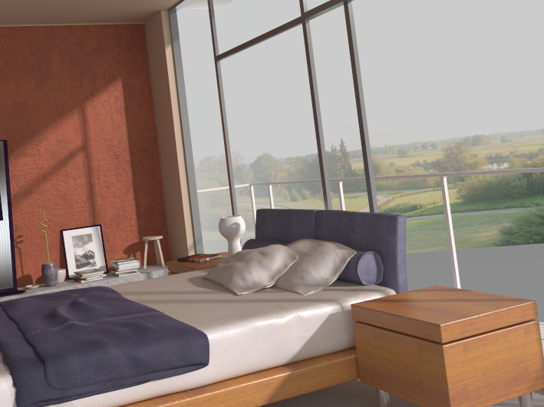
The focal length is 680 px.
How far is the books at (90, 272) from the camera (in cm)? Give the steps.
Edge pixels: (70, 276), (105, 271)
Physical span ≈ 38.3 cm
Span in pixels = √((105 − 70)² + (276 − 271)²) = 35 px
Depth = focal length × physical span ÷ span in pixels = 680 × 38.3 ÷ 35 = 744.1 cm
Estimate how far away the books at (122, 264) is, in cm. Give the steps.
Edge pixels: (109, 265), (139, 262)
Physical span ≈ 32.9 cm
Span in pixels = √((139 − 109)² + (265 − 262)²) = 30 px
Depth = focal length × physical span ÷ span in pixels = 680 × 32.9 ÷ 30 = 745.7 cm
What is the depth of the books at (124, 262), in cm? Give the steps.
Edge pixels: (110, 262), (139, 262)
Physical span ≈ 32.7 cm
Span in pixels = 139 − 110 = 29 px
Depth = focal length × physical span ÷ span in pixels = 680 × 32.7 ÷ 29 = 766.8 cm
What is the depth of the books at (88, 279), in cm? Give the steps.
Edge pixels: (73, 280), (103, 276)
Physical span ≈ 32.2 cm
Span in pixels = √((103 − 73)² + (280 − 276)²) = 30 px
Depth = focal length × physical span ÷ span in pixels = 680 × 32.2 ÷ 30 = 729.9 cm
